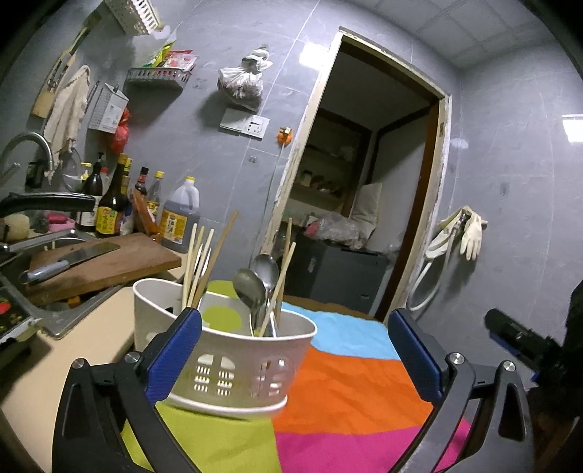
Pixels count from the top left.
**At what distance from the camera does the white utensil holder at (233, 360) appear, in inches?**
~6.8 in

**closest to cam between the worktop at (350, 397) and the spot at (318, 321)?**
the worktop at (350, 397)

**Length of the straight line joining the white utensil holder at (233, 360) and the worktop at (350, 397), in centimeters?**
~21.6 cm

